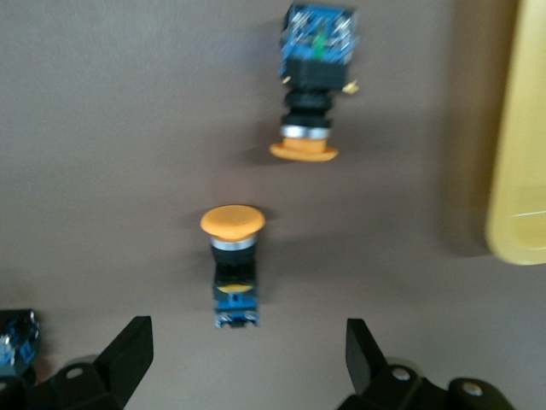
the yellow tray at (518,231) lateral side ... right
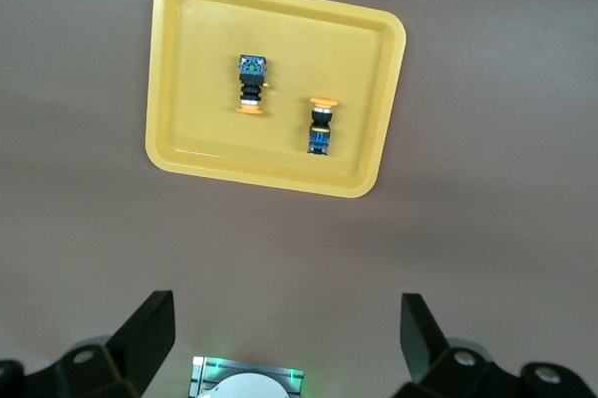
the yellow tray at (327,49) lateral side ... right
